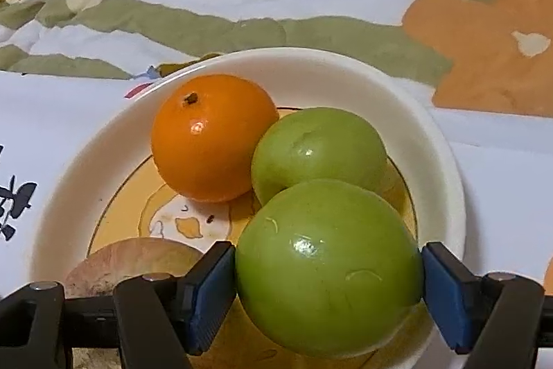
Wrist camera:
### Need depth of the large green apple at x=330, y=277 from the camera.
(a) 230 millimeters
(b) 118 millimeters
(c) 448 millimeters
(b)

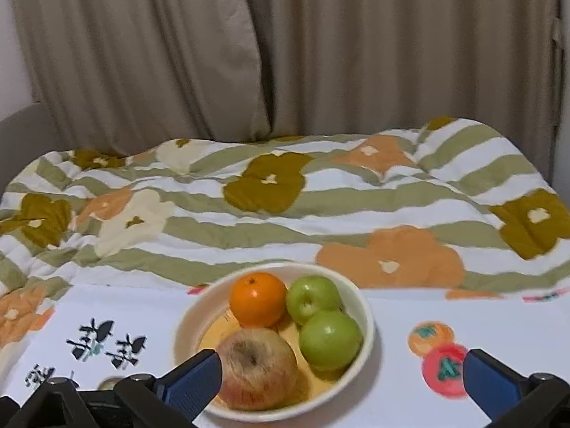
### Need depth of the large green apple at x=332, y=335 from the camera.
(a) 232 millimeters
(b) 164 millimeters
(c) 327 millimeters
(c)

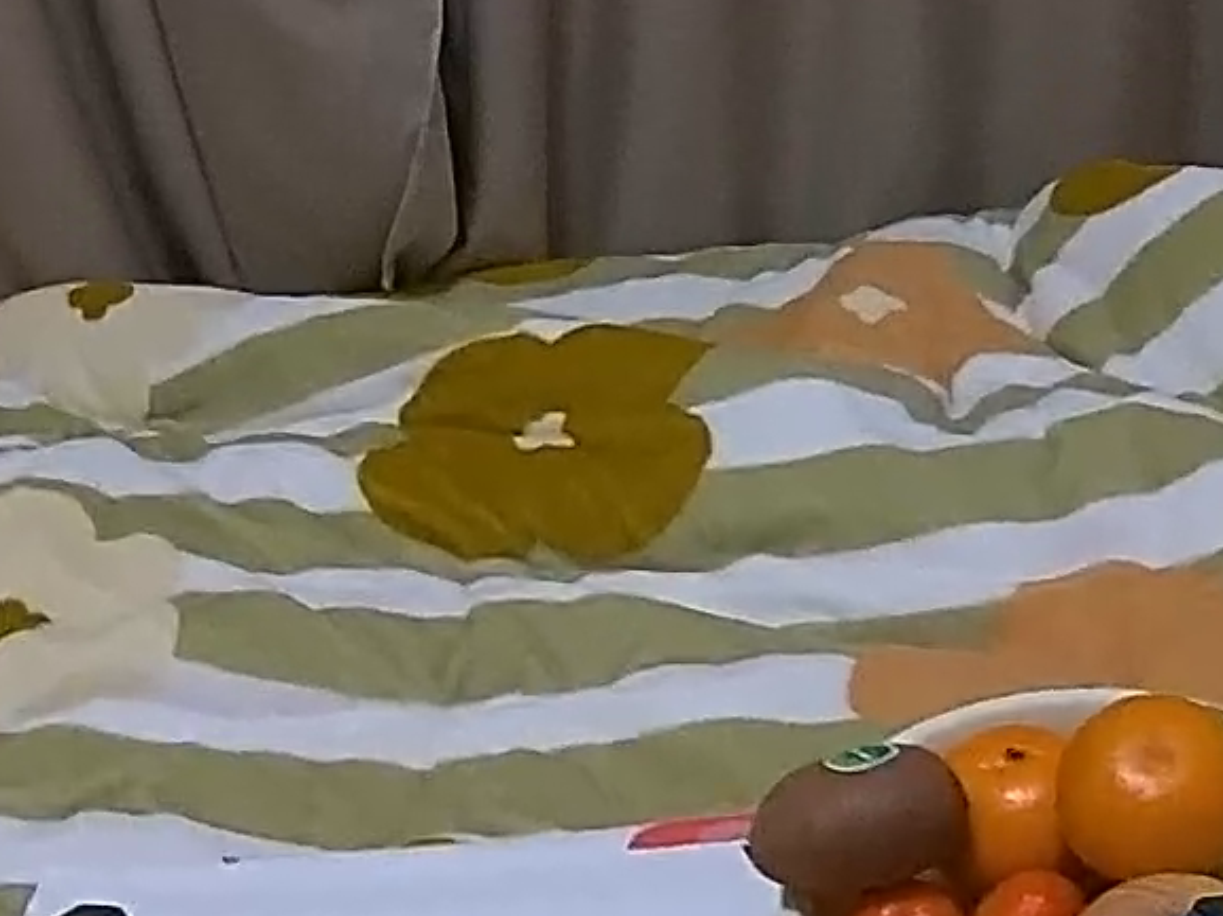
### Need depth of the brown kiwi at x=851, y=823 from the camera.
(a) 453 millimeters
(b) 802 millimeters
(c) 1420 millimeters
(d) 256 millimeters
(a)

